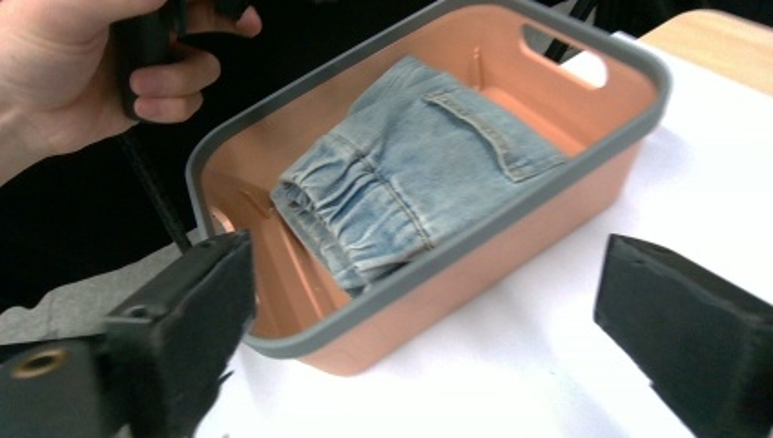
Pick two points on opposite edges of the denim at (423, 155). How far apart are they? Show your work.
Physical size: about 15.6 cm
Edge pixels: (307, 245), (493, 102)
Size in the image = sqrt((493 - 307)^2 + (245 - 102)^2) = 235 px
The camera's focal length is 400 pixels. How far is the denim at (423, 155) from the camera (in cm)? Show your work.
Distance = focal length * physical size / size in the image = 400 * 15.6 / 235 = 26.6 cm
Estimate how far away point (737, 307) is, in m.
0.061
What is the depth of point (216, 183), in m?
0.290
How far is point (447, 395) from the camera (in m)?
0.230
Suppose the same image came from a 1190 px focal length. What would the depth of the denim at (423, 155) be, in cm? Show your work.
Distance = focal length * physical size / size in the image = 1190 * 15.6 / 235 = 79.0 cm
